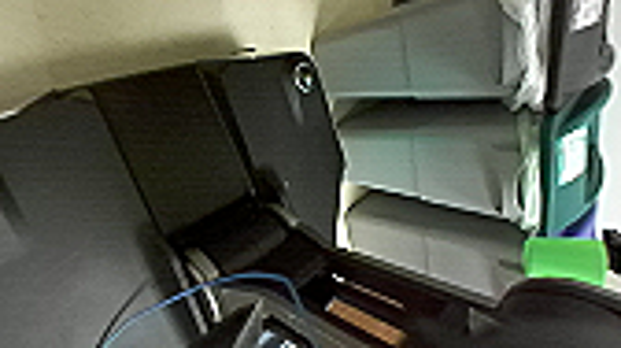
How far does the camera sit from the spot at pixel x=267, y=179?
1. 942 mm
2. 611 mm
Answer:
2
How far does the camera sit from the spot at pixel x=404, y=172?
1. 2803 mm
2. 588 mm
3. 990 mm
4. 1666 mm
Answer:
3
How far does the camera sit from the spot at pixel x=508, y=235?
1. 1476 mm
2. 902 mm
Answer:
2
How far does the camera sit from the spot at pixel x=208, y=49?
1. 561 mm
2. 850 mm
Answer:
2
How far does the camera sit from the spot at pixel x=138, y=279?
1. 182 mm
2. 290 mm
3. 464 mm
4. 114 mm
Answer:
3
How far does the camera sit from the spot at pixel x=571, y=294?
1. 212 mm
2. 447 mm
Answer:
1
